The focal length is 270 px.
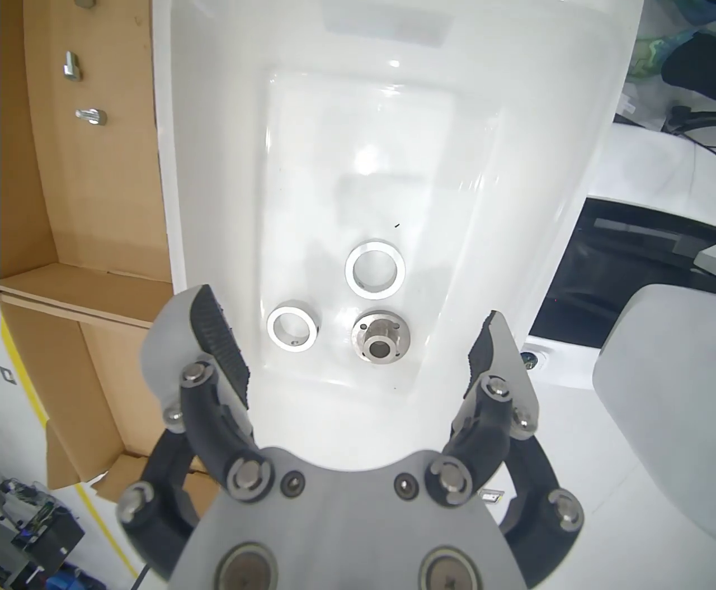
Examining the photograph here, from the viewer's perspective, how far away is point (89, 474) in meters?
0.361

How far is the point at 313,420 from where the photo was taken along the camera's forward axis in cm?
31.7

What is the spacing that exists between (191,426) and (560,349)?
750mm

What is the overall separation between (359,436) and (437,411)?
0.098 metres

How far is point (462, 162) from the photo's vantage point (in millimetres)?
196

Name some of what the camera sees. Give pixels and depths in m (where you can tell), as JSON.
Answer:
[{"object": "flanged hub", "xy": [380, 343], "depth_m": 0.244}, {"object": "smaller ring", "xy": [294, 326]}, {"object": "large ring", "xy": [374, 275]}]

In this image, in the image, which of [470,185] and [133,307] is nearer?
[470,185]

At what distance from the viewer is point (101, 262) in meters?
0.273

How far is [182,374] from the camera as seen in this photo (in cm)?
7.8

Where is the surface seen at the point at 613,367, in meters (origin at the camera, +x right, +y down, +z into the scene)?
(0.285, 0.074, 0.269)

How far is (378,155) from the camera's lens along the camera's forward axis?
0.201 m

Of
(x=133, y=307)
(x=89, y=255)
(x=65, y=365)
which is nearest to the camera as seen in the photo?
(x=133, y=307)

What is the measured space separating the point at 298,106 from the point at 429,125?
0.098 meters

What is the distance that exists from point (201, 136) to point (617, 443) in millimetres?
1778

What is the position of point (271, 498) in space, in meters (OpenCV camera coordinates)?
(-0.016, 0.043, 0.055)

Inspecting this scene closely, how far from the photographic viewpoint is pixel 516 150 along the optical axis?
0.188 m

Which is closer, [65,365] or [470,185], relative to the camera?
[470,185]

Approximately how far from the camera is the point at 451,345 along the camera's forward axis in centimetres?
25.6
